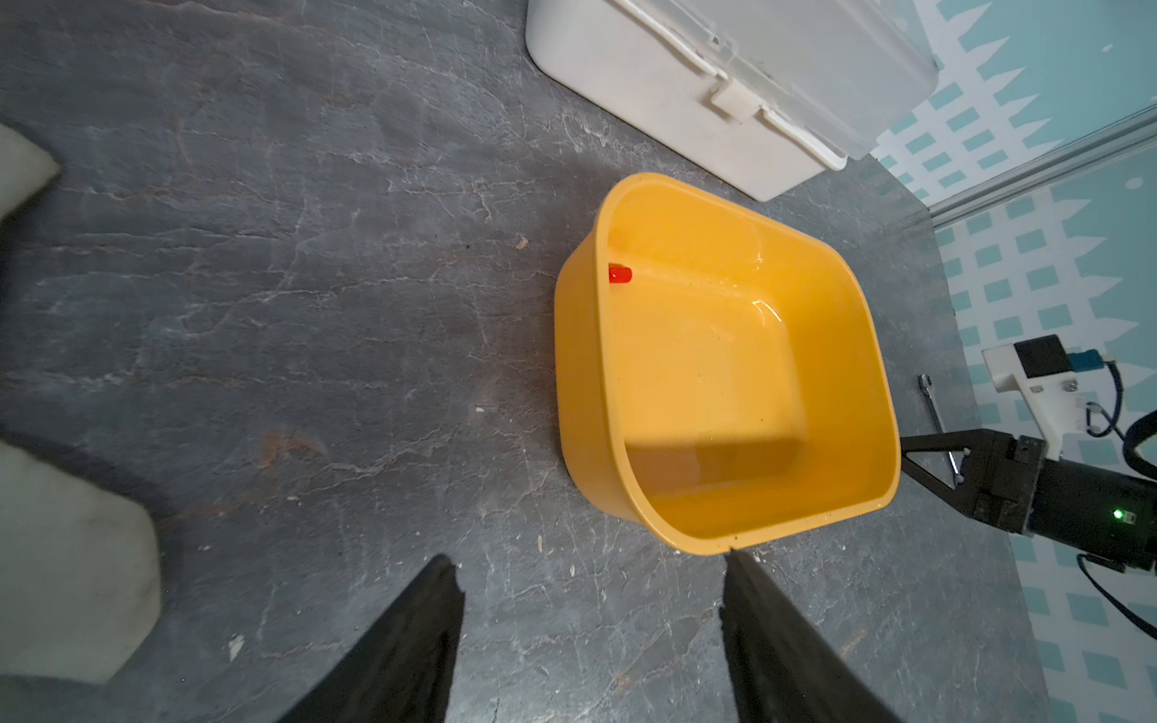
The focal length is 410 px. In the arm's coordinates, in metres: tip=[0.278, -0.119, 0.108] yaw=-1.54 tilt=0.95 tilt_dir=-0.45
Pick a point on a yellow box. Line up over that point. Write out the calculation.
Yellow box: pixel (729, 417)
Where the gripper would land: (460, 545)
Error right in the picture ≈ 0.177 m
Error up in the picture ≈ 0.069 m
Picture right, in the arm's axes = (cos(yaw), sin(yaw)) = (cos(-1.54), sin(-1.54)) = (0.031, -1.000)
Picture up, in the arm's axes = (-sin(yaw), cos(yaw)) = (1.000, 0.031)
Move = error right × picture right + error up × picture up = 0.177 × (0.031, -1.000) + 0.069 × (1.000, 0.031) = (0.074, -0.175) m
Goal = tip + move = (0.278, -0.119) + (0.074, -0.175) = (0.352, -0.294) m
Distance to move = √(0.074² + (-0.175)²) = 0.190 m
Lined up to begin with (within 0.02 m)? 0.190 ≥ 0.02, so no
